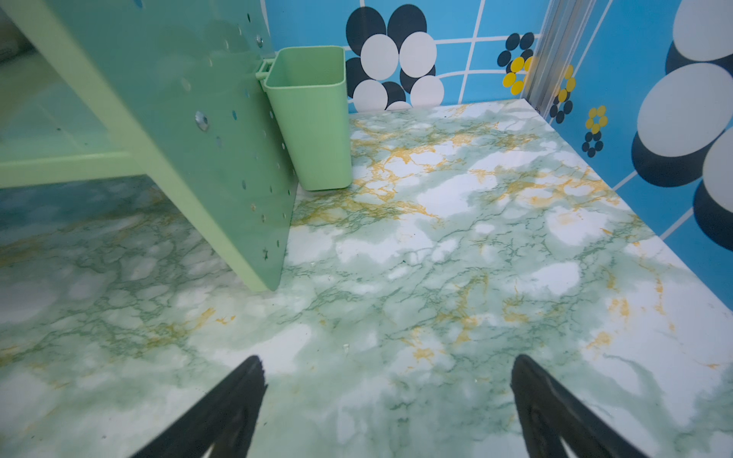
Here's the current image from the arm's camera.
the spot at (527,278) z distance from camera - 20.2 cm
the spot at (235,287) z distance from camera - 20.5 cm
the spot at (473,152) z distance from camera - 30.9 cm
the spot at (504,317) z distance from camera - 18.4 cm
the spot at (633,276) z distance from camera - 19.9 cm
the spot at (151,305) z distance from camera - 19.8 cm
